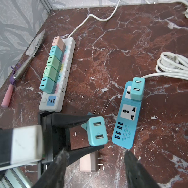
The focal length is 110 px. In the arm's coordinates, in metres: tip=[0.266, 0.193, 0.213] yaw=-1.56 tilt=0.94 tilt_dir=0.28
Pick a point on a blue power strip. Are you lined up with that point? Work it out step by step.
Blue power strip: at (126, 130)
Going straight down, the gripper lands at: (122, 150)
Offset right in the picture ≈ 0.017 m
Offset up in the picture ≈ 0.042 m
Picture right, in the arm's axes = (cos(yaw), sin(yaw)) = (cos(-1.56), sin(-1.56)) = (0.011, -1.000)
Picture up, in the arm's axes = (-sin(yaw), cos(yaw)) = (1.000, 0.011)
Move = offset right · picture right + offset up · picture up = 0.017 · (0.011, -1.000) + 0.042 · (1.000, 0.011) = (0.042, -0.017) m
Goal = tip + move = (0.266, 0.193) + (0.042, -0.017) = (0.308, 0.176) m
Distance to move = √(0.042² + (-0.017)²) = 0.045 m
Lined up (within 0.02 m)? 0.045 ≥ 0.02, so no
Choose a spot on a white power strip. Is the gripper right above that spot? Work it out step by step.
White power strip: at (69, 65)
Going straight down, the gripper lands at: (122, 150)
Offset right in the picture ≈ -0.178 m
Offset up in the picture ≈ 0.284 m
Picture right, in the arm's axes = (cos(yaw), sin(yaw)) = (cos(-1.56), sin(-1.56)) = (0.011, -1.000)
Picture up, in the arm's axes = (-sin(yaw), cos(yaw)) = (1.000, 0.011)
Move = offset right · picture right + offset up · picture up = -0.178 · (0.011, -1.000) + 0.284 · (1.000, 0.011) = (0.282, 0.181) m
Goal = tip + move = (0.266, 0.193) + (0.282, 0.181) = (0.548, 0.374) m
Distance to move = √(0.282² + 0.181²) = 0.335 m
Lined up (within 0.02 m)? 0.335 ≥ 0.02, so no
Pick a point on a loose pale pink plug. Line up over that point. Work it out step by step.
Loose pale pink plug: at (88, 163)
Going straight down, the gripper lands at: (122, 150)
Offset right in the picture ≈ -0.083 m
Offset up in the picture ≈ -0.029 m
Picture right, in the arm's axes = (cos(yaw), sin(yaw)) = (cos(-1.56), sin(-1.56)) = (0.011, -1.000)
Picture up, in the arm's axes = (-sin(yaw), cos(yaw)) = (1.000, 0.011)
Move = offset right · picture right + offset up · picture up = -0.083 · (0.011, -1.000) + (-0.029) · (1.000, 0.011) = (-0.030, 0.083) m
Goal = tip + move = (0.266, 0.193) + (-0.030, 0.083) = (0.236, 0.276) m
Distance to move = √((-0.030)² + 0.083²) = 0.088 m
Lined up to begin with (within 0.02 m)? 0.088 ≥ 0.02, so no
